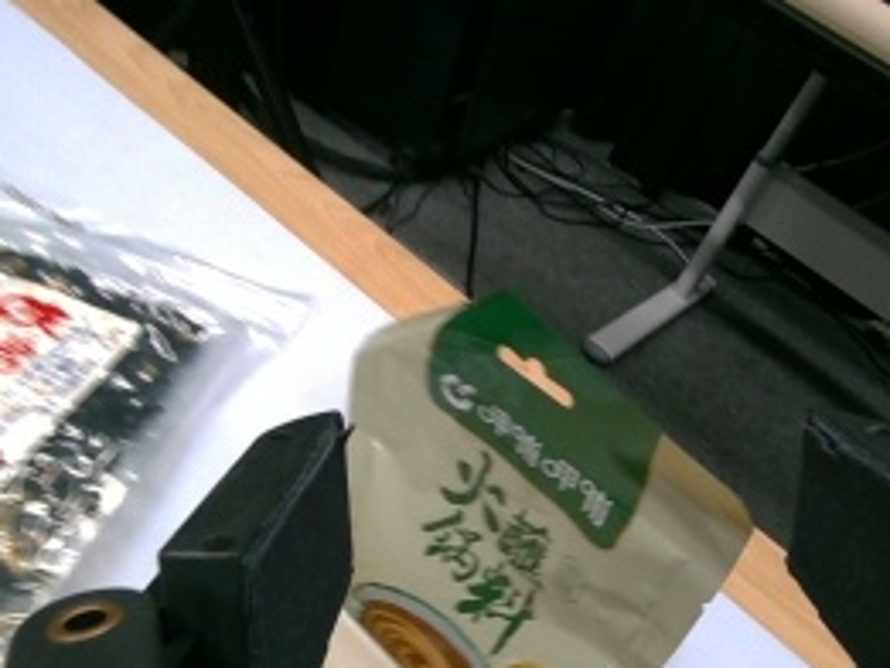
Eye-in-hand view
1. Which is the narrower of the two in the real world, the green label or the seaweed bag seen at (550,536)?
The green label
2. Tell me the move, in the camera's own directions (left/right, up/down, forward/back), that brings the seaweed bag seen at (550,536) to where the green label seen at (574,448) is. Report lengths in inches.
0.2 inches right, then 1.0 inches up, then 0.7 inches back
